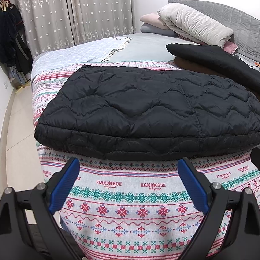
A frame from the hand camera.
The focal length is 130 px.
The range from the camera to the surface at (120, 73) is 303 millimetres.
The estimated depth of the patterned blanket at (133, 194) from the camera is 175 millimetres.
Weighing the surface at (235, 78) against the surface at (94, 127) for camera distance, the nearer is the surface at (94, 127).
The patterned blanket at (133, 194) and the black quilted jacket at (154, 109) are 134 millimetres apart.
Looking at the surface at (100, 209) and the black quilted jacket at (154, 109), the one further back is the black quilted jacket at (154, 109).
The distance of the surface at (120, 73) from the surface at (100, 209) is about 295 millimetres.
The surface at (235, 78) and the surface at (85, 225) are 688 millimetres apart.
